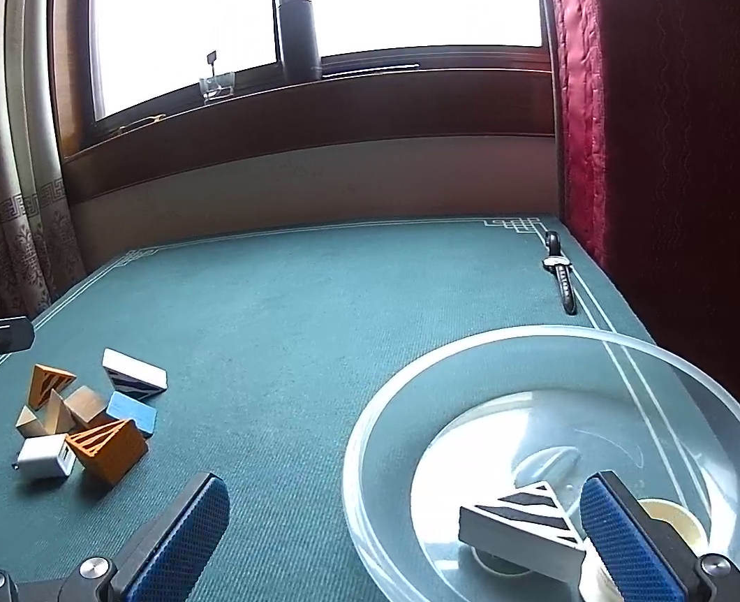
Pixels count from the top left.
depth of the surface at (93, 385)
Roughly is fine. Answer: roughly 14 in
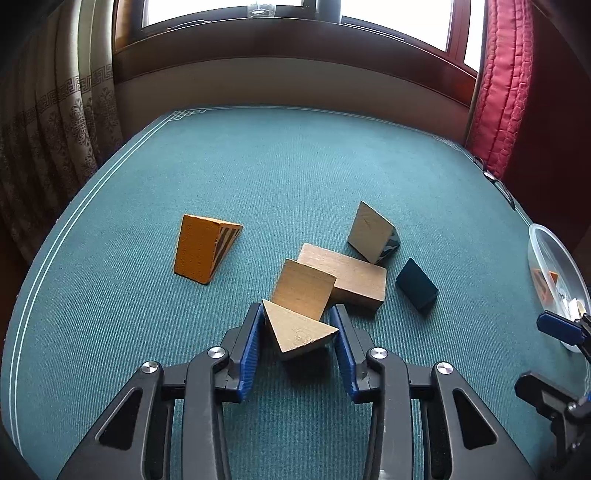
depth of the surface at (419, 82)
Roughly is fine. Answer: roughly 17 in
